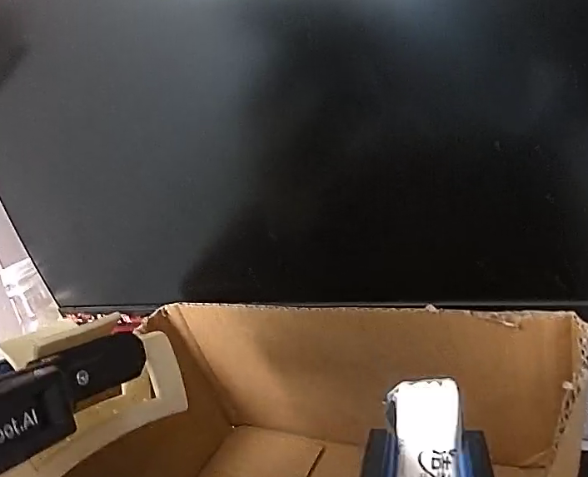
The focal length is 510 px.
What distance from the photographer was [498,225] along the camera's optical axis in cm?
18.9

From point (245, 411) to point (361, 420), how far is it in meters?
0.09

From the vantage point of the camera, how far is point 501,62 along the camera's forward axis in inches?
6.17

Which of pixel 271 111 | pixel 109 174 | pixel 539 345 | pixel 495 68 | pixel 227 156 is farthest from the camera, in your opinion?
pixel 109 174

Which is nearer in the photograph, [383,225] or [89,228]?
[383,225]

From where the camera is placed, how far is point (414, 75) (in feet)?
0.57

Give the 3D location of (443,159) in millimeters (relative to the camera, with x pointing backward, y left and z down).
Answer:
(-186, -55, -31)

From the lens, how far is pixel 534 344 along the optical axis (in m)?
0.18

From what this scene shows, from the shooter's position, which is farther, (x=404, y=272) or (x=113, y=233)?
(x=113, y=233)

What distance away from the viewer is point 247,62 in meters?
0.20

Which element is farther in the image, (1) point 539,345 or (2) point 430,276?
(2) point 430,276

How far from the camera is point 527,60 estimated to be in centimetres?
15.2

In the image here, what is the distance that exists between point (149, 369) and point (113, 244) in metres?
0.13

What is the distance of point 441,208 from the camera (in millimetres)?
197

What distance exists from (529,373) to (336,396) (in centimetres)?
11.0

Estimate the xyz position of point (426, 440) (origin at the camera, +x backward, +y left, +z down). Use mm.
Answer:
(-103, -28, 44)

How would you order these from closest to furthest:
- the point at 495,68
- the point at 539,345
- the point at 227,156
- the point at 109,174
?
the point at 495,68
the point at 539,345
the point at 227,156
the point at 109,174

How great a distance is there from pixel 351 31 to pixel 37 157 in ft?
0.74

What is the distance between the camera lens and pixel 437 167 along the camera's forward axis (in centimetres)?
18.9

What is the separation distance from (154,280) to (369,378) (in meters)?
0.14

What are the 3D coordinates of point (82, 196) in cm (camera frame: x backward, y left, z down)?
(-29.9, 13.2, -2.9)

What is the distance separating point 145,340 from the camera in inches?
7.95

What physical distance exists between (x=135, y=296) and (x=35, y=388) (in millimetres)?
214
